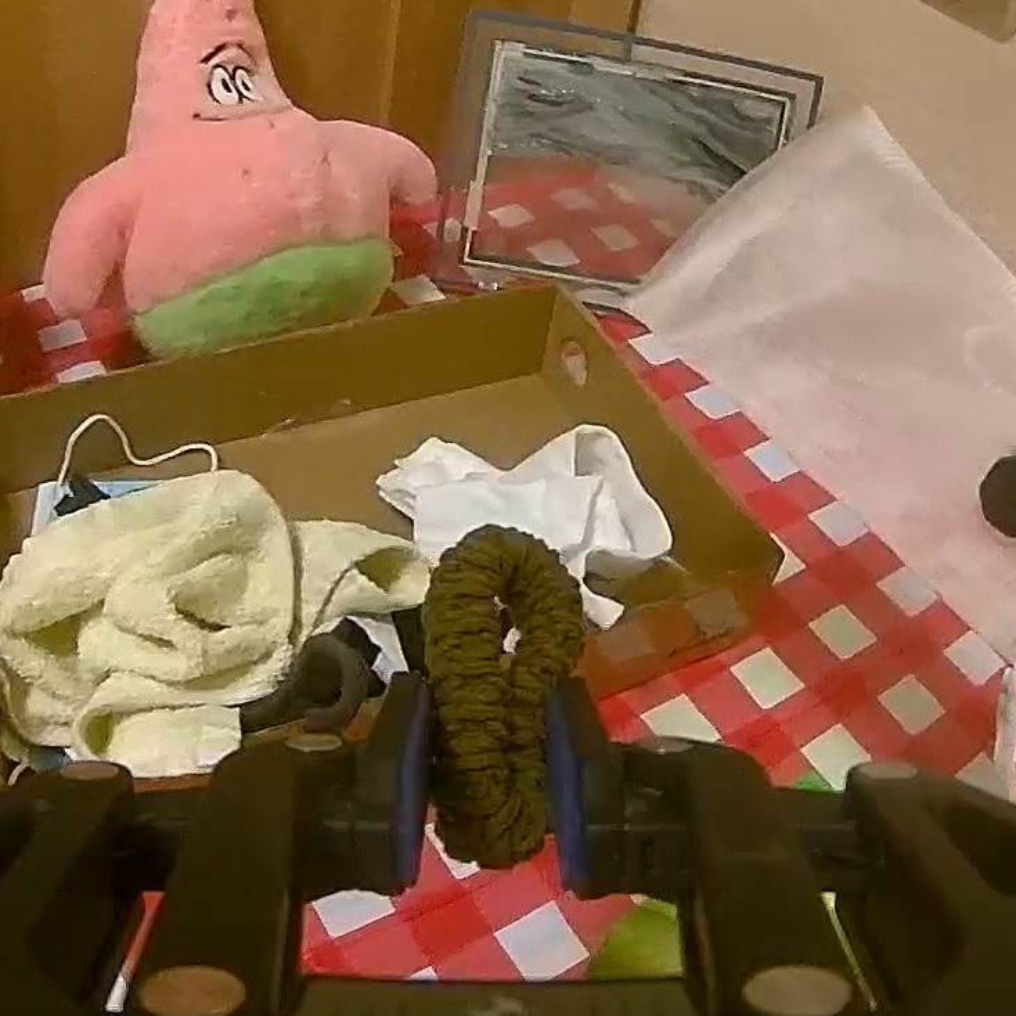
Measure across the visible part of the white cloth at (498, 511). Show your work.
True span ≈ 10.4 cm
Opposite edges: (408, 518), (654, 500)
Span in the image = √((654 - 408)² + (518 - 500)²) = 247 px
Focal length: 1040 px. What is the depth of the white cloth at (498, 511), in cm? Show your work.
Depth = focal length · true span / span in the image = 1040 · 10.4 / 247 = 43.8 cm
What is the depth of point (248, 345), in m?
0.501
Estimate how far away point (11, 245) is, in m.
0.598
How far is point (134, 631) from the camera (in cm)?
36.0
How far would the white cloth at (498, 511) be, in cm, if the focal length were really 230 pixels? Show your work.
Depth = focal length · true span / span in the image = 230 · 10.4 / 247 = 9.7 cm
